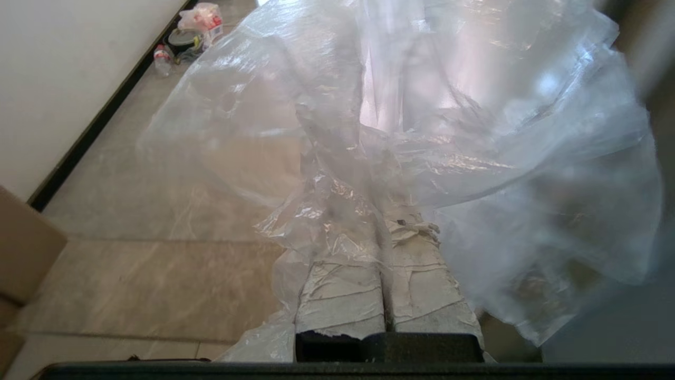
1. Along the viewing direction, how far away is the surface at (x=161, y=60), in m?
1.429 metres
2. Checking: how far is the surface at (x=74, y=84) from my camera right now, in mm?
1125 millimetres
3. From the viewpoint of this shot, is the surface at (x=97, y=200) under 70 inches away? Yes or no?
yes
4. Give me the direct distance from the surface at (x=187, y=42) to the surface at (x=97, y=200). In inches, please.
31.4 inches
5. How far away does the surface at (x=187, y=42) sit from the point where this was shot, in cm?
145.0 centimetres
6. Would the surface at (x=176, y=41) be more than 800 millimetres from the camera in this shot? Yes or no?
yes
